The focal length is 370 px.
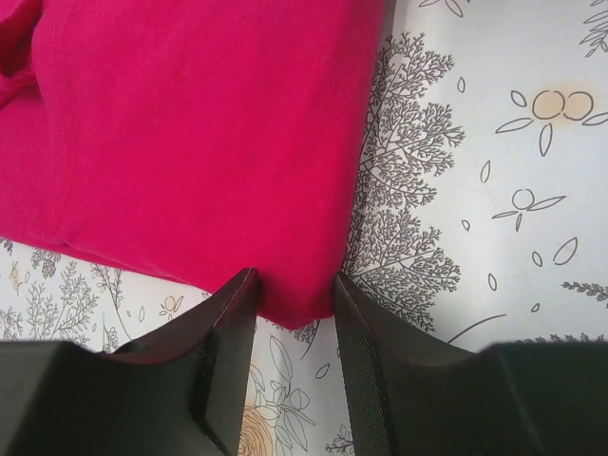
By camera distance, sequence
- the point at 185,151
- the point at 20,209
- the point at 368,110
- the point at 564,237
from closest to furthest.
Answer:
the point at 564,237
the point at 368,110
the point at 185,151
the point at 20,209

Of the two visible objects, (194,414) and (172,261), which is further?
(172,261)

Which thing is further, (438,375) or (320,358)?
(320,358)

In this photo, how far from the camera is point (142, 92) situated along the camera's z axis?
188 millimetres

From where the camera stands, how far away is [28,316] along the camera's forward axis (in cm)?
26.5

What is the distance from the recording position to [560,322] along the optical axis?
117 mm

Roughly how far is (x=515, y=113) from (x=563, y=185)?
0.094 feet

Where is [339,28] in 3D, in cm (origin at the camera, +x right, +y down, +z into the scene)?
(1.6, -7.5, 13.7)

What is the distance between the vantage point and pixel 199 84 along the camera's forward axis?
0.172 meters

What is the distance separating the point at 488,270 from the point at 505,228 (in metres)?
0.015

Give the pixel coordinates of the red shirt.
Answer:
(190, 142)

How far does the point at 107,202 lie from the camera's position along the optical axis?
20.3cm

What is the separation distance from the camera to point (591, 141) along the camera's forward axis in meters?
0.115

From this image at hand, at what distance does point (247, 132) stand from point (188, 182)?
0.039 metres

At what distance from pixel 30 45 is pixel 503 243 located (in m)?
0.264

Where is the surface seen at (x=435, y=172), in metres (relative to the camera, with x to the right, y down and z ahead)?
(0.051, -0.022, 0.136)

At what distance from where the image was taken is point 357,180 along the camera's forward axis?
15.1 centimetres

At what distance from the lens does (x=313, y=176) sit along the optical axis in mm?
144
